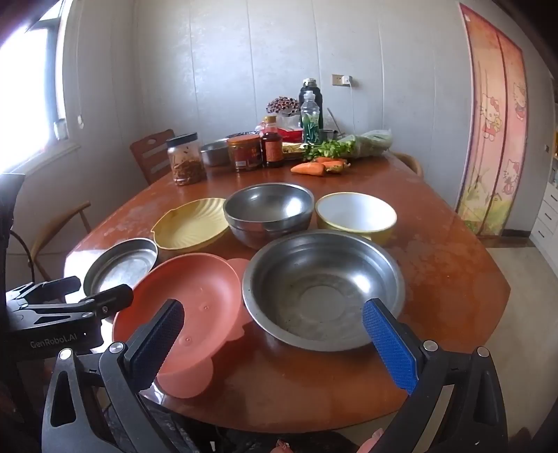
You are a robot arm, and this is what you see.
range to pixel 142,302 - 8.1 inches.
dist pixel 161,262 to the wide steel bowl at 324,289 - 9.2 inches.
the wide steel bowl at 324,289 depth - 8.8 inches.
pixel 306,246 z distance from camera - 9.5 inches.
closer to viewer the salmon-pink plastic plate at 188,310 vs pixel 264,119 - The salmon-pink plastic plate at 188,310.
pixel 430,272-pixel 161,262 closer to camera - Pixel 430,272.
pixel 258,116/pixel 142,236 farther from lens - Pixel 258,116.
